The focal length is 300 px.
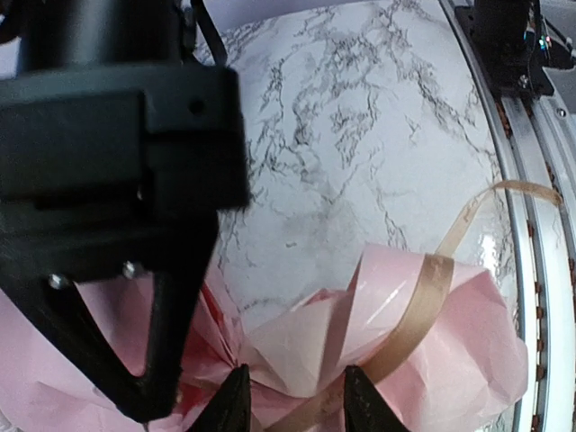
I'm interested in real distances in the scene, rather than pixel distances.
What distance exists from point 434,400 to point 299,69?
1.080ft

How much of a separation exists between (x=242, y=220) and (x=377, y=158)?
11.4 cm

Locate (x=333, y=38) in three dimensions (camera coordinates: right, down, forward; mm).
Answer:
(50, -231, 332)

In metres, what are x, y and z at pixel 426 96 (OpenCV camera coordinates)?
(0.118, -0.112, 0.238)

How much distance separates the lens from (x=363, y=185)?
0.214m

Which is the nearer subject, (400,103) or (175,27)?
(175,27)

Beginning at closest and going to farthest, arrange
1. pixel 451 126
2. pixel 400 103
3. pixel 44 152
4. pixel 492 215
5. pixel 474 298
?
pixel 44 152
pixel 474 298
pixel 492 215
pixel 451 126
pixel 400 103

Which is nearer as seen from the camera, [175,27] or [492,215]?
[175,27]

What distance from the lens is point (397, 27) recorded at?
1.014 feet

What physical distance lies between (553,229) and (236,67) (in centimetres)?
38.9

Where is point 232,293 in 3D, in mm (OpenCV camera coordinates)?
(-42, 50, 205)

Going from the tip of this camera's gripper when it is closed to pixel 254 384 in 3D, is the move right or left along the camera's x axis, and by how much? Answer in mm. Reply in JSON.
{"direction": "left", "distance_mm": 18}

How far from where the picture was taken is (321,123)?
0.847ft

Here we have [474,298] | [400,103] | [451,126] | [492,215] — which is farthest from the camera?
[400,103]

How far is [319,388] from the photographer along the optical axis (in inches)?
4.05

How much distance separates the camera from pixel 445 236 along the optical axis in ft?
0.582

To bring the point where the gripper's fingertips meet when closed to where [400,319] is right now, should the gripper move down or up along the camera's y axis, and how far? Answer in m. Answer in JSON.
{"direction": "up", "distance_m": 0.024}

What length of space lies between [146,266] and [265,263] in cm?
14.0

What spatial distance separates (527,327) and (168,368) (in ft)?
0.608

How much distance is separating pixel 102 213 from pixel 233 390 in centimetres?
5.9

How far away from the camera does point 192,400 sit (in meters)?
0.123

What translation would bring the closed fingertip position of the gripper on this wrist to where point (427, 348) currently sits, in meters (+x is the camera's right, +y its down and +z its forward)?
(0.051, -0.004, 0.011)

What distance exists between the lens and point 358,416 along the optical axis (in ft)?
0.225

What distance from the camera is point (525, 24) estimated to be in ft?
0.641

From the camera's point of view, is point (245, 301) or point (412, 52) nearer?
point (245, 301)

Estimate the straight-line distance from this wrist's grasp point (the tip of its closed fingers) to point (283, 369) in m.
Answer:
0.022

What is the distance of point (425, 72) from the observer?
0.254 m
